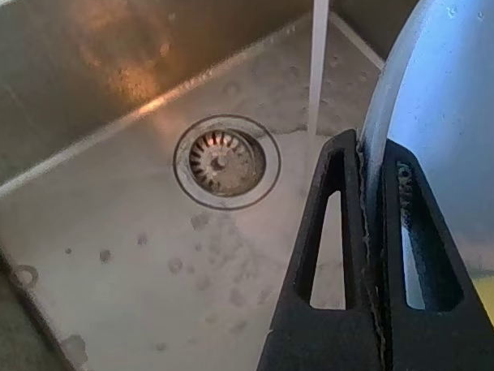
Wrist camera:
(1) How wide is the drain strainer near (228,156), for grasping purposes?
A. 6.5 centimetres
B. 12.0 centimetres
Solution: B. 12.0 centimetres
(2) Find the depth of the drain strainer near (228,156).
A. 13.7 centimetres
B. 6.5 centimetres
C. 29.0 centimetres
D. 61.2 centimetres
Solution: D. 61.2 centimetres
